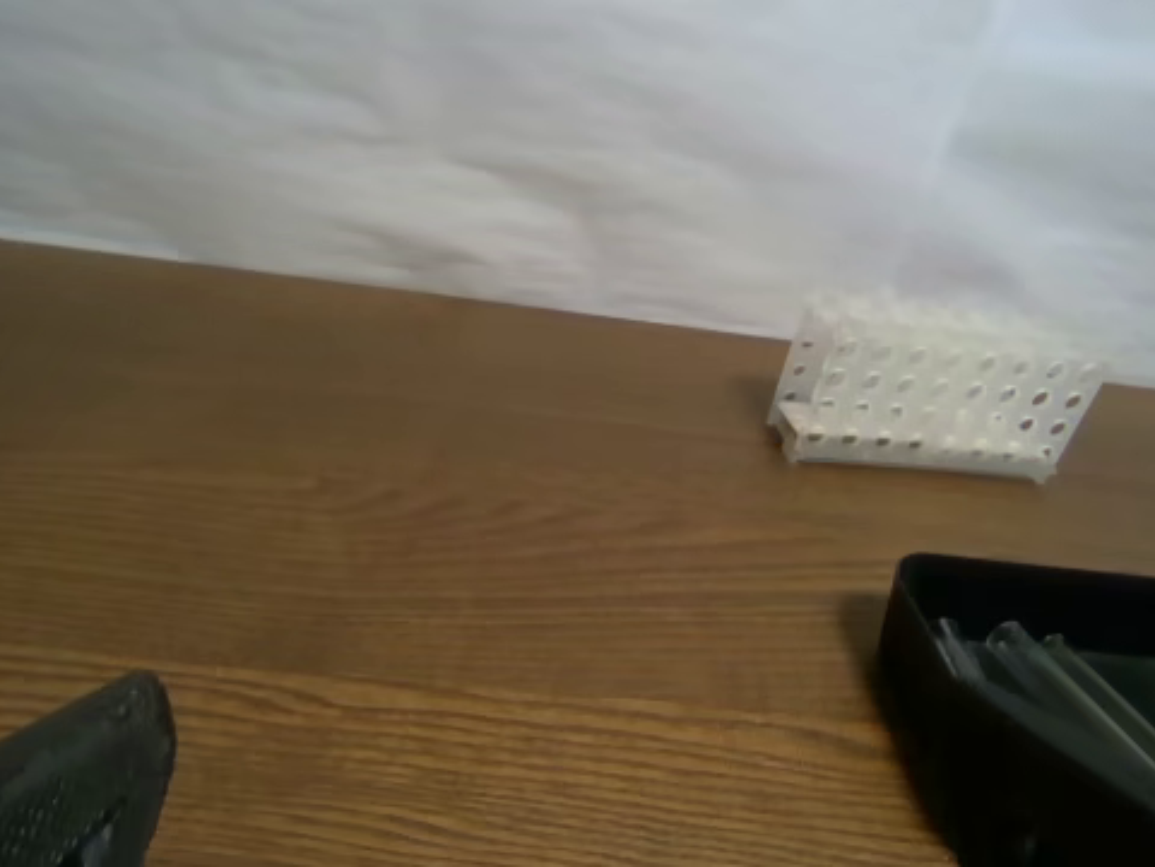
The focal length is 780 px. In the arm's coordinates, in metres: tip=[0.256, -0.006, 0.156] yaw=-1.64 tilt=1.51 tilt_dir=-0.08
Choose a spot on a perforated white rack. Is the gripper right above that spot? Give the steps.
Perforated white rack: at (937, 396)
Going straight down, the gripper lands: below the picture
Error right in the picture: about 0.226 m
Error up in the picture: about 0.363 m
Picture right, in the arm's axes = (cos(yaw), sin(yaw)) = (cos(-1.64), sin(-1.64)) = (-0.069, -0.998)
Picture up, in the arm's axes = (-sin(yaw), cos(yaw)) = (0.998, -0.069)
Move = error right * picture right + error up * picture up = 0.226 * (-0.069, -0.998) + 0.363 * (0.998, -0.069) = (0.347, -0.251) m
New position = tip + move = (0.256, -0.006) + (0.347, -0.251) = (0.603, -0.257) m
Distance to move = sqrt(0.347^2 + (-0.251)^2) = 0.428 m
Lined up (within 0.02 m)? 0.428 >= 0.02, so no
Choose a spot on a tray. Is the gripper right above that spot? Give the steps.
Tray: at (925, 651)
Going straight down, the gripper lands: below the picture
Error right in the picture: about 0.158 m
Error up in the picture: about 0.166 m
Picture right, in the arm's axes = (cos(yaw), sin(yaw)) = (cos(-1.64), sin(-1.64)) = (-0.069, -0.998)
Picture up, in the arm's axes = (-sin(yaw), cos(yaw)) = (0.998, -0.069)
Move = error right * picture right + error up * picture up = 0.158 * (-0.069, -0.998) + 0.166 * (0.998, -0.069) = (0.155, -0.169) m
New position = tip + move = (0.256, -0.006) + (0.155, -0.169) = (0.411, -0.175) m
Distance to move = sqrt(0.155^2 + (-0.169)^2) = 0.229 m
Lined up (within 0.02 m)? 0.229 >= 0.02, so no
